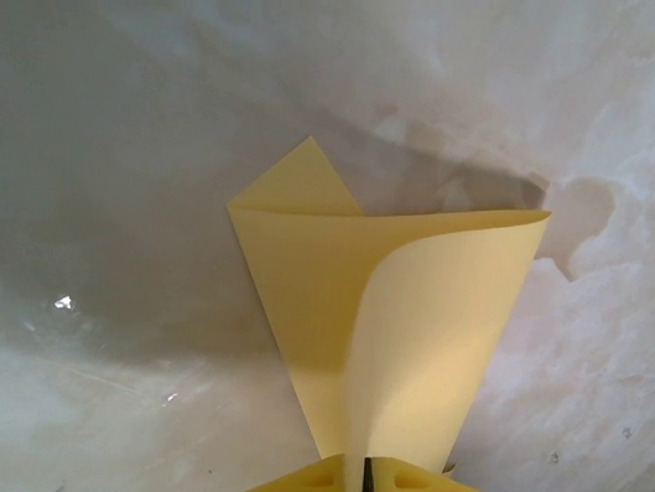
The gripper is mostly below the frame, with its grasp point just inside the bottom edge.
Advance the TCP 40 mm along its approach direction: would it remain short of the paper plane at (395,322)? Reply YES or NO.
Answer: NO
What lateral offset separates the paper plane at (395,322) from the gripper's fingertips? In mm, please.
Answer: Right 6 mm
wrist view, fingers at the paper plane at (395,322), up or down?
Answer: Up
